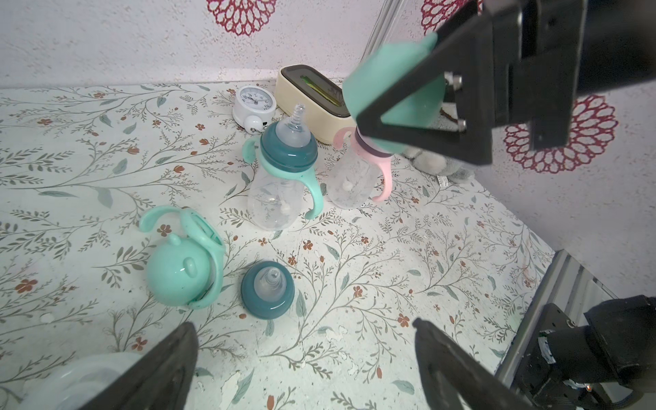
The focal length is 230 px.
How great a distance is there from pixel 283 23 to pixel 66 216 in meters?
0.56

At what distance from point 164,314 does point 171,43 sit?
48.7cm

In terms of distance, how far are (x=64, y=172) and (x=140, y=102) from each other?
17.2 centimetres

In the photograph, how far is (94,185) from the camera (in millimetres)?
302

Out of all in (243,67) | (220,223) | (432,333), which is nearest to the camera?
(432,333)

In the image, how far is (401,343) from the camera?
0.996 feet

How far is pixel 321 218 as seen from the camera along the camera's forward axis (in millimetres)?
384

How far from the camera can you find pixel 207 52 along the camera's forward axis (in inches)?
20.12

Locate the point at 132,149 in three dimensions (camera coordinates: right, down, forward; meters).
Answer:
(-0.273, -0.076, 0.350)

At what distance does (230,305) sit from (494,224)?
578 millimetres

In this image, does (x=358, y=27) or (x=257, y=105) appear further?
(x=358, y=27)

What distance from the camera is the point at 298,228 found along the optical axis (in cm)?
35.9

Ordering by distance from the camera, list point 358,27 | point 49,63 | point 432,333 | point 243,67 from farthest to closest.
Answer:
point 358,27 → point 243,67 → point 49,63 → point 432,333

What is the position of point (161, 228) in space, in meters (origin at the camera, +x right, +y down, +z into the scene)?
(-0.194, 0.032, 0.297)

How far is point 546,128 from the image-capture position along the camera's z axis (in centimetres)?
10.4

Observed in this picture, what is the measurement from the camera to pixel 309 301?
0.30 meters

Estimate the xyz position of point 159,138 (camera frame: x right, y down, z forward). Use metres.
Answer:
(-0.250, -0.099, 0.377)

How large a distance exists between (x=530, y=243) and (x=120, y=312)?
29.69 inches

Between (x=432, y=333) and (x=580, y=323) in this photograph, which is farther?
(x=580, y=323)

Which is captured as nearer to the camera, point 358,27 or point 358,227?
point 358,227

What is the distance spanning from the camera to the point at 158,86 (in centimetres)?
44.8

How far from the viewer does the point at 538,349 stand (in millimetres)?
356

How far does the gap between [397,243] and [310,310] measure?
0.641 feet
